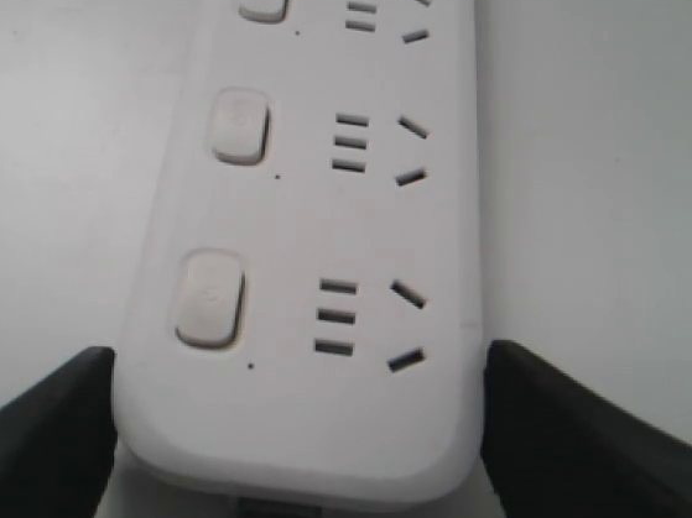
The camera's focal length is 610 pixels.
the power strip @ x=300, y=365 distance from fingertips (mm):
13
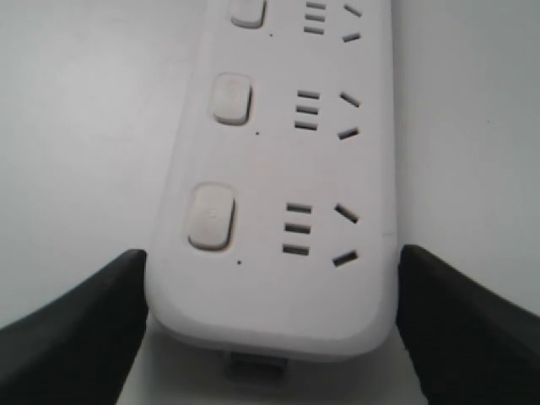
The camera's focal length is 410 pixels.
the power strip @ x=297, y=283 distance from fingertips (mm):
12
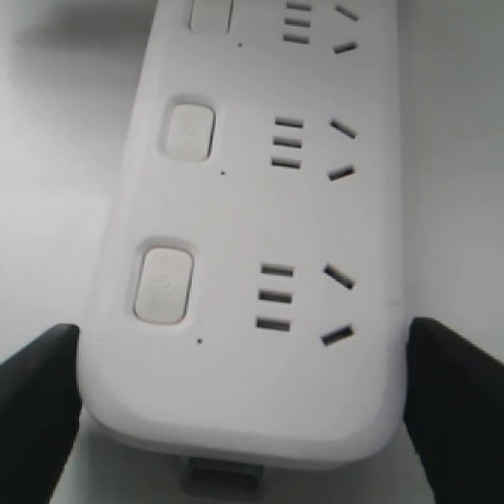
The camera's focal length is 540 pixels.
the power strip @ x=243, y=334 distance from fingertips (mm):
13
